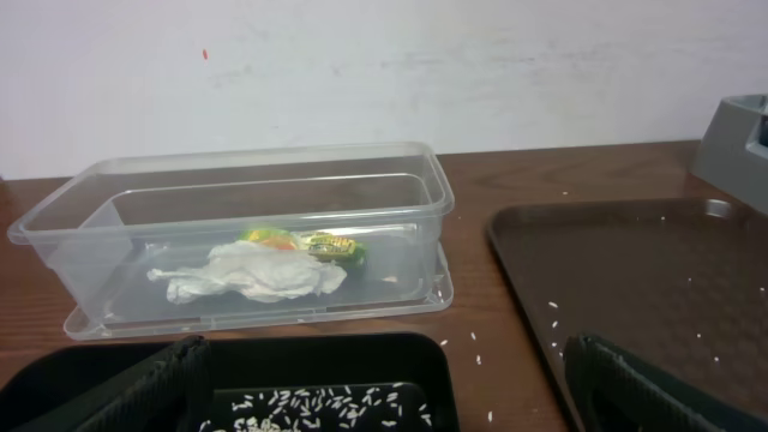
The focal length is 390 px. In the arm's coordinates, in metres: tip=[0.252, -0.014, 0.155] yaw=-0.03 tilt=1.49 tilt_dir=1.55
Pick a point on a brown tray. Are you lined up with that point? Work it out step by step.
Brown tray: pixel (646, 268)
Going straight down, the gripper lands: below the picture
Offset right in the picture ≈ 0.241 m
Offset up in the picture ≈ 0.224 m
Picture right, in the arm's axes = (cos(yaw), sin(yaw)) = (cos(-0.03), sin(-0.03)) = (1.000, -0.030)
Picture up, in the arm's axes = (-sin(yaw), cos(yaw)) = (0.030, 1.000)
Move = offset right × picture right + offset up × picture up = 0.241 × (1.000, -0.030) + 0.224 × (0.030, 1.000) = (0.248, 0.217) m
Target = tip + move = (0.252, -0.014) + (0.248, 0.217) = (0.500, 0.203) m
Length of the move = √(0.248² + 0.217²) = 0.330 m
Lined up (within 0.02 m)? 0.330 ≥ 0.02, so no
